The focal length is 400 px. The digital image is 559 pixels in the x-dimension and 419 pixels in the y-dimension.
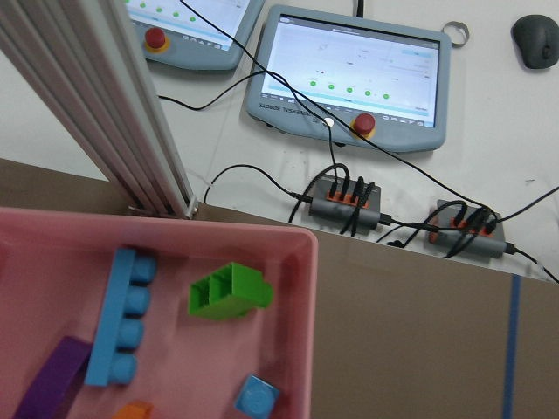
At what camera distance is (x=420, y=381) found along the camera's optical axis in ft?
1.349

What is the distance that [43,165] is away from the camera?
57.7 cm

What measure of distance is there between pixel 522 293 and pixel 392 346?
0.163m

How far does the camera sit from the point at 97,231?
37.8 cm

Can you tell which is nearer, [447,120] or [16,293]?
[16,293]

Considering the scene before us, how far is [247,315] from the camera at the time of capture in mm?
421

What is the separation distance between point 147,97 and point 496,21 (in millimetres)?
720

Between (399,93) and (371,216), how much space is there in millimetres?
209

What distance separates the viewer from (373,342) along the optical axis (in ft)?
1.381

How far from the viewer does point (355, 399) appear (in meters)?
0.402

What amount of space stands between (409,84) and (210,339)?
0.476m

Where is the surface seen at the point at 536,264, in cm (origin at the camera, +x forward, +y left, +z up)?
(56.3, -35.8, -7.8)

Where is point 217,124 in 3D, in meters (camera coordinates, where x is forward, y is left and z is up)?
(0.617, 0.097, 0.128)

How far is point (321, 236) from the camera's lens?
45.6 centimetres

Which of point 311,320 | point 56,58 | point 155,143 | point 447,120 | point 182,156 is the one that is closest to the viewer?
point 56,58

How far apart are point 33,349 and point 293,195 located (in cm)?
34.6

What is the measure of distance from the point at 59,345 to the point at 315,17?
0.586 m

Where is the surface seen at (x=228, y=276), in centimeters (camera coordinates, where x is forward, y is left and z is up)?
(37.2, 4.8, -6.3)

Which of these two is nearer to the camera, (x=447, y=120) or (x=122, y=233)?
(x=122, y=233)

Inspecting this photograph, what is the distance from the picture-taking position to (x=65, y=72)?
0.214 metres

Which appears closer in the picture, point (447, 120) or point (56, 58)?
point (56, 58)

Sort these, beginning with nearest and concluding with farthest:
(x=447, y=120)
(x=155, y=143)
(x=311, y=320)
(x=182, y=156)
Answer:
(x=155, y=143), (x=311, y=320), (x=182, y=156), (x=447, y=120)

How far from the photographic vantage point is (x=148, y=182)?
351 millimetres
